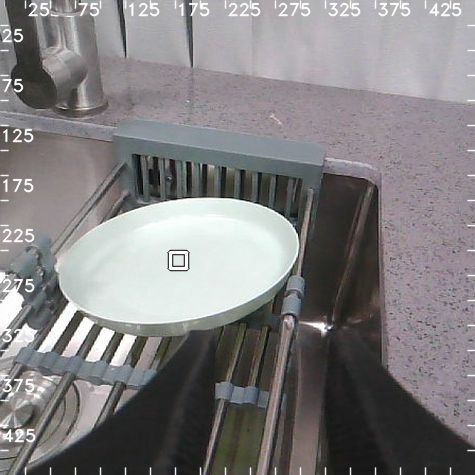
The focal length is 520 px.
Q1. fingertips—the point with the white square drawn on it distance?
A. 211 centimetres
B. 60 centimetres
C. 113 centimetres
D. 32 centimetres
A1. D. 32 centimetres

